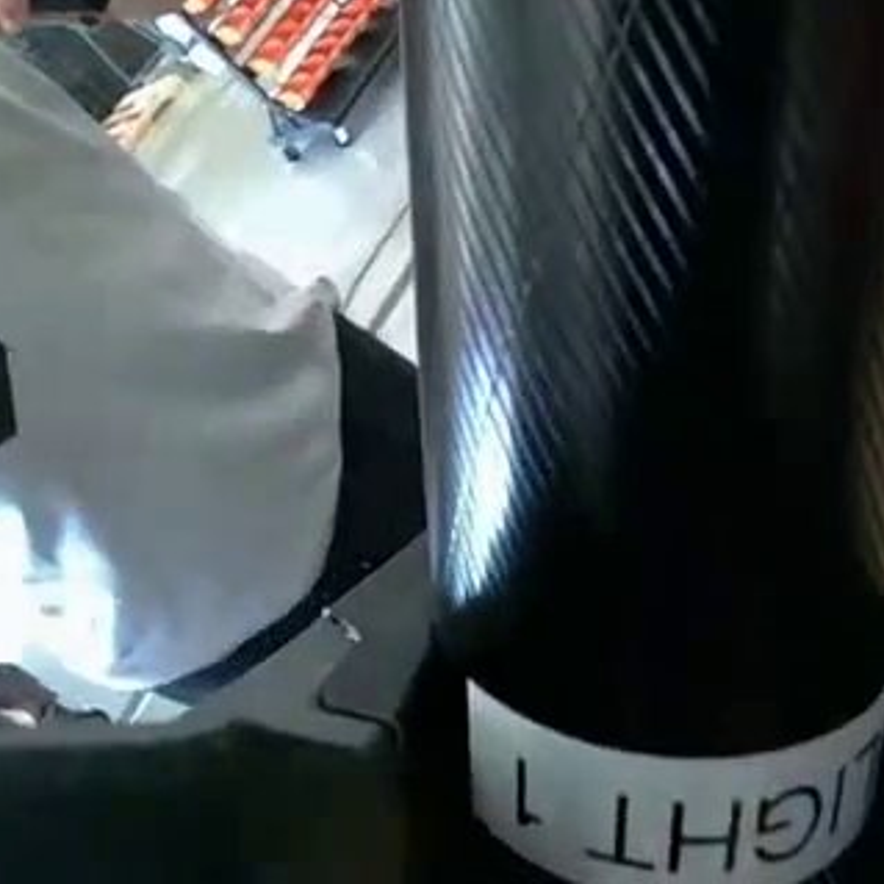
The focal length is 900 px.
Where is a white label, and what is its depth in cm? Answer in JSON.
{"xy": [680, 788], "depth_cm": 6.0}
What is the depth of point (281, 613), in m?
0.703
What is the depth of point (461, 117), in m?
0.052
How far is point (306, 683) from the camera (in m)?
0.062
